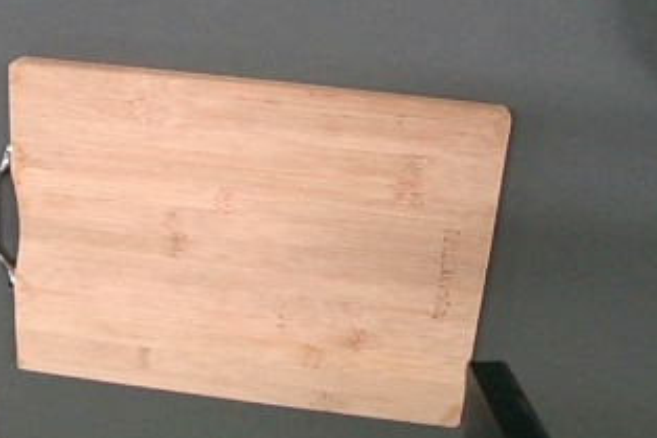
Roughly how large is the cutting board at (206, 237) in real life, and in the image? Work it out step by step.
True span ≈ 32.5 cm
Edge pixels: (19, 217), (485, 267)
Span in the image = sqrt((485 - 19)^2 + (267 - 217)^2) = 469 px
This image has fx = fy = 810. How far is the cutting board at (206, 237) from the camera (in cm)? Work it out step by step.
Distance from the camera = focal length * true span / span in the image = 810 * 32.5 / 469 = 56.1 cm
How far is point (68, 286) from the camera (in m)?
0.586
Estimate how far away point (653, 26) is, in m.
0.503
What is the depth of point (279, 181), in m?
0.543
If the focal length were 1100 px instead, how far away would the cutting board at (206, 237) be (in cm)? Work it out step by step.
Distance from the camera = focal length * true span / span in the image = 1100 * 32.5 / 469 = 76.2 cm
